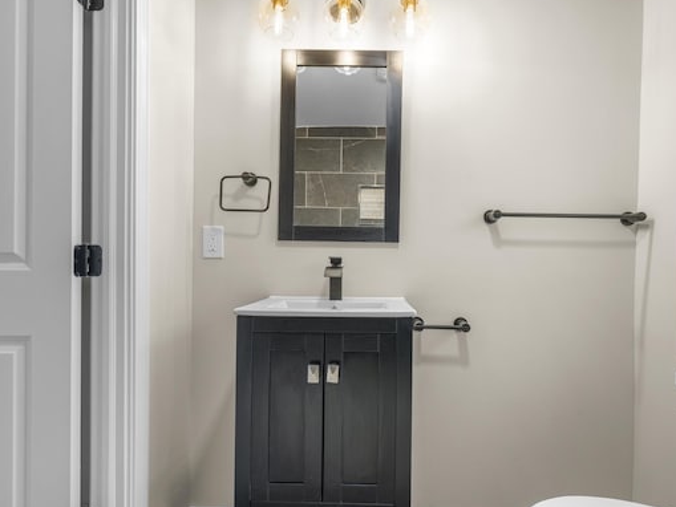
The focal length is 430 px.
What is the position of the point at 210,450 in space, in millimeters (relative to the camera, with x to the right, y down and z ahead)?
(-508, 793, 1750)

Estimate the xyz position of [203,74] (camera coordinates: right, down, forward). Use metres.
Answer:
(-0.53, -0.71, 1.78)

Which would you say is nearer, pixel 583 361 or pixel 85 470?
pixel 85 470

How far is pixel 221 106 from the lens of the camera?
5.83ft

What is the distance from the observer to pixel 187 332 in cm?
174

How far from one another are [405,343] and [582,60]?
135 cm

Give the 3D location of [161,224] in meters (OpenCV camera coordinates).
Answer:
(-0.60, -0.10, 1.52)

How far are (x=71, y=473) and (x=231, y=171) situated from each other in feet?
3.70

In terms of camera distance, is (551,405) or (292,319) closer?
(292,319)

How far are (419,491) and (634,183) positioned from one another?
1500 millimetres

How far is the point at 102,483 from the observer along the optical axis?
4.16 feet

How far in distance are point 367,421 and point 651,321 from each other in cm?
116

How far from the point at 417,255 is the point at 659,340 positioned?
938 mm

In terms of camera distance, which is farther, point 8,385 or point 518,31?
point 518,31

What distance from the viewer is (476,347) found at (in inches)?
66.6

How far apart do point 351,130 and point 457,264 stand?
68 cm

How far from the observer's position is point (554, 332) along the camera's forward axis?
5.48 ft

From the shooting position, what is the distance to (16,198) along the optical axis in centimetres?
124

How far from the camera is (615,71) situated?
1.66 meters

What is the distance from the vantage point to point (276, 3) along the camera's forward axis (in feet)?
5.33

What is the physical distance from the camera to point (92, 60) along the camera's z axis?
50.4 inches
